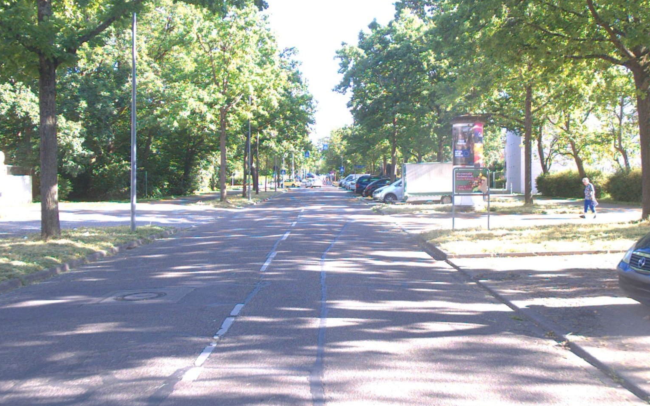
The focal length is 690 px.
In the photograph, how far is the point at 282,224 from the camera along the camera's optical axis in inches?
951

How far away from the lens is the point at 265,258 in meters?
13.6

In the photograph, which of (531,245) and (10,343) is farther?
(531,245)

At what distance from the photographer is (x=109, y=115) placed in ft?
145

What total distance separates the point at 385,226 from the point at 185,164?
1588 inches

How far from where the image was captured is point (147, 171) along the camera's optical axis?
54.2 metres

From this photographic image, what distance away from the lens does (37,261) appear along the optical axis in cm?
1295

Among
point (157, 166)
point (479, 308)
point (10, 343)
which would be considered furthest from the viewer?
point (157, 166)

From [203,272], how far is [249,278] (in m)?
1.21

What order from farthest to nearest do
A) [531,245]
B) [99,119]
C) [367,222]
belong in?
[99,119], [367,222], [531,245]

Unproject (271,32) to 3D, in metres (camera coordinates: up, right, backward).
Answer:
(9.86, -3.22, -41.64)

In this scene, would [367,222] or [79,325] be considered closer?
[79,325]

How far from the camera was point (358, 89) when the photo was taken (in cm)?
4589

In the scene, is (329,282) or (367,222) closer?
(329,282)

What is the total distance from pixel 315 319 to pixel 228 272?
436 cm

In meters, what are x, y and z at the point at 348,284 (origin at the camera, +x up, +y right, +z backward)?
(-1.17, 0.37, -10.53)

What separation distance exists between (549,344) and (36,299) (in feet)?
23.0

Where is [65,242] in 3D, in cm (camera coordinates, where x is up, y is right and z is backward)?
(-84, -585, -1575)

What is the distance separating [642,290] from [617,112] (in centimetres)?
3350

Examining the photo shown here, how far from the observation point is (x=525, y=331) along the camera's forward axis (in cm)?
730

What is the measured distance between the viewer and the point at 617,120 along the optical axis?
3753cm

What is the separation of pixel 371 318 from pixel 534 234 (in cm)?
973

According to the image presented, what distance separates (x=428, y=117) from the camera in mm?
49095
